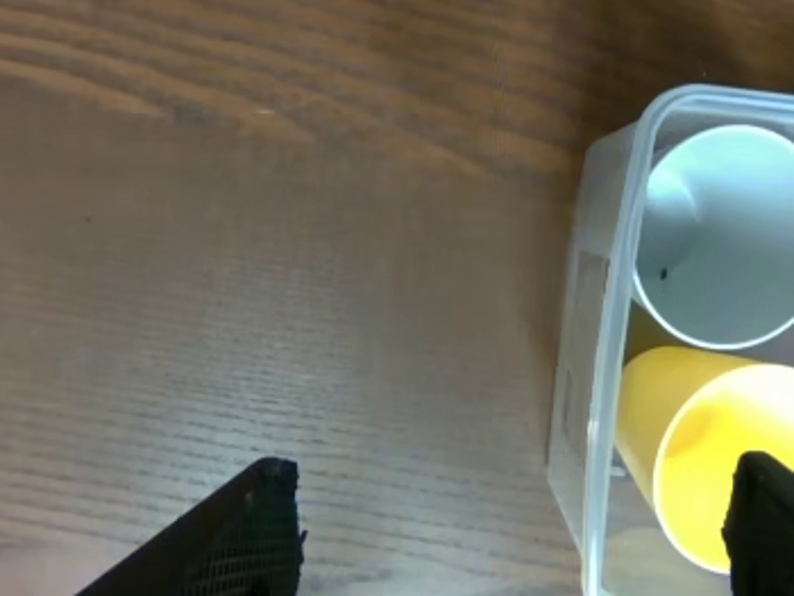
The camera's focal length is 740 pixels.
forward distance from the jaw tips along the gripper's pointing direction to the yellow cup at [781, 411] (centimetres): 15
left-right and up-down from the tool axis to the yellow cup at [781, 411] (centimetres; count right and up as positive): [11, -11]
